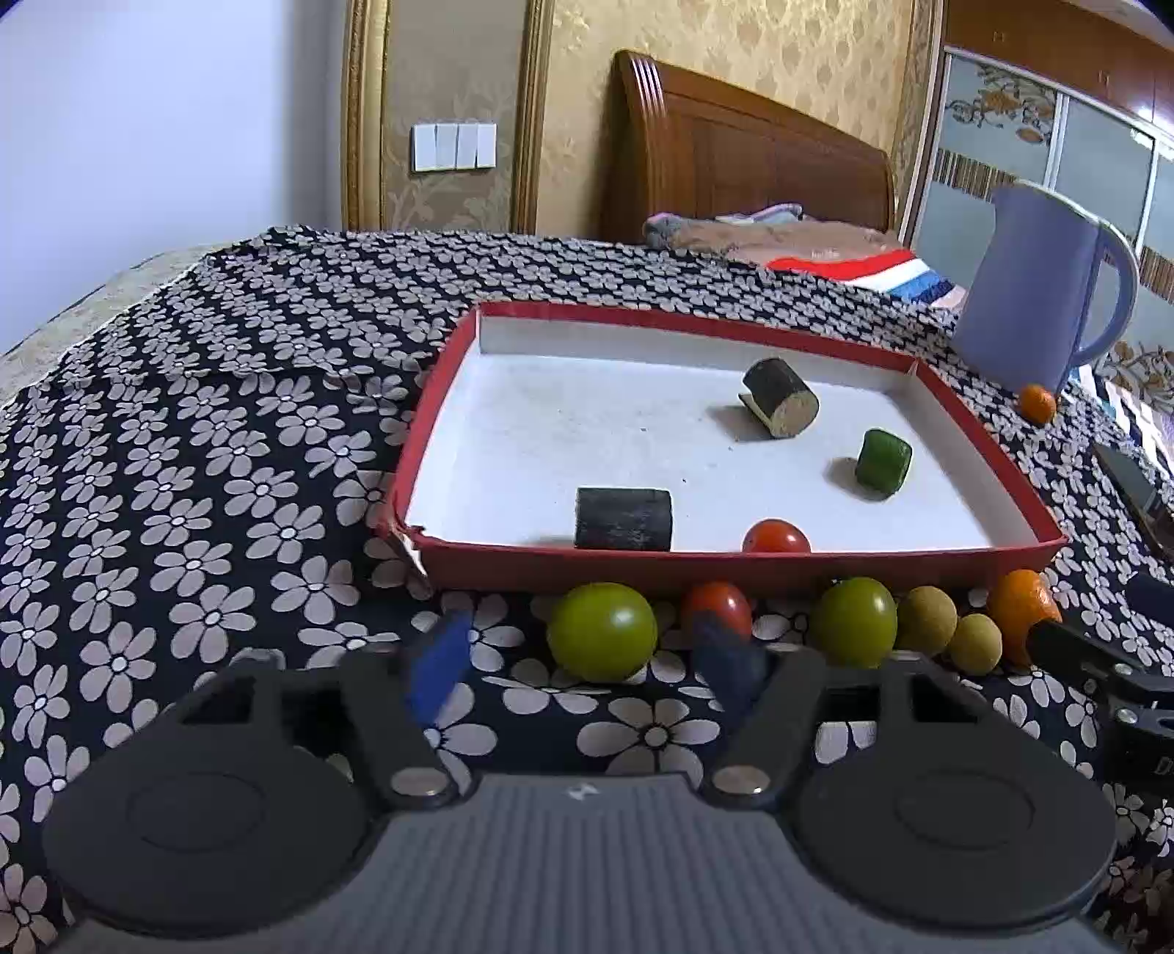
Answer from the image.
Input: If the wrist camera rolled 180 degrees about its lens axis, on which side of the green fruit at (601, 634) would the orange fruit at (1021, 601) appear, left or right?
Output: Left.
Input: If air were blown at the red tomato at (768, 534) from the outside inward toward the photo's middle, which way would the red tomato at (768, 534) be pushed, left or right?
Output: Left.
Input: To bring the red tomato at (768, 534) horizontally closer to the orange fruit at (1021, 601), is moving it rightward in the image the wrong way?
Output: No.
